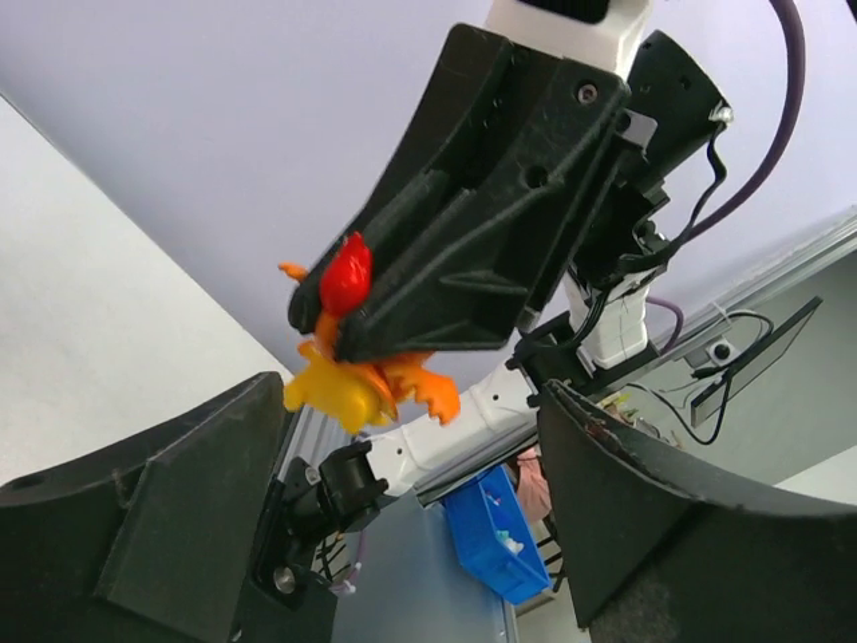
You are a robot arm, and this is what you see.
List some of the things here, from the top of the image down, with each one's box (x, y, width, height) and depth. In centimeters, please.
black monitor: [691, 297, 131, 130]; 76.1 cm
blue plastic bin: [443, 466, 107, 139]; 91.5 cm

